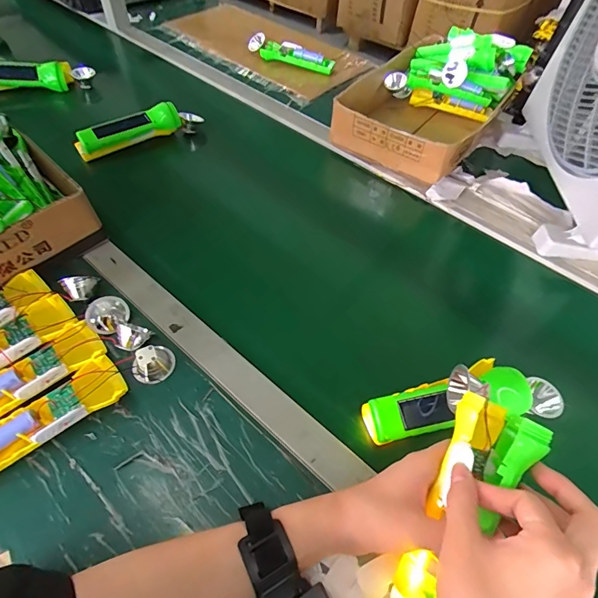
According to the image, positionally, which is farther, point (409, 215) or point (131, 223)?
point (131, 223)

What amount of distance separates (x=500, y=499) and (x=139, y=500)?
29.9 cm

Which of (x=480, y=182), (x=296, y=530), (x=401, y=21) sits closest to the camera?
(x=296, y=530)

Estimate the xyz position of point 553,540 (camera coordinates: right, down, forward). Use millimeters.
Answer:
(145, 137, 218)

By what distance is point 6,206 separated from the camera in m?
0.400

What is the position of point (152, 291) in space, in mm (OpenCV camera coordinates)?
(-187, -9, 491)

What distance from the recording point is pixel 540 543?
0.715ft

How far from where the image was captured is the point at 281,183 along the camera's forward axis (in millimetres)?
1183

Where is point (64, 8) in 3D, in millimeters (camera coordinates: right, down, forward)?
(-498, -619, 818)

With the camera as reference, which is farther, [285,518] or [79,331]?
[79,331]

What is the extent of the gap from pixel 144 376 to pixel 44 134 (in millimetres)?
639

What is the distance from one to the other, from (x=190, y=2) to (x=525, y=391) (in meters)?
1.305

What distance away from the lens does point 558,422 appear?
34.39 inches

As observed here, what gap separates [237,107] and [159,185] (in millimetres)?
339

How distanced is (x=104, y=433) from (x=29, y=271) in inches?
8.49

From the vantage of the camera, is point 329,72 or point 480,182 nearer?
point 480,182

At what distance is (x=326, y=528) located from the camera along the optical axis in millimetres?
293

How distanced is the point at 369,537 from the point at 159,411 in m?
0.231

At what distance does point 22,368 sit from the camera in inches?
15.11

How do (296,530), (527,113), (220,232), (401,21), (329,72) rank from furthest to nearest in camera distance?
(401,21), (220,232), (329,72), (527,113), (296,530)

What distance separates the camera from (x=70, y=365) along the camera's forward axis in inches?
15.37

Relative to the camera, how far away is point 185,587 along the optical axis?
0.277m

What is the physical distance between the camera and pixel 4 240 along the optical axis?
15.90 inches
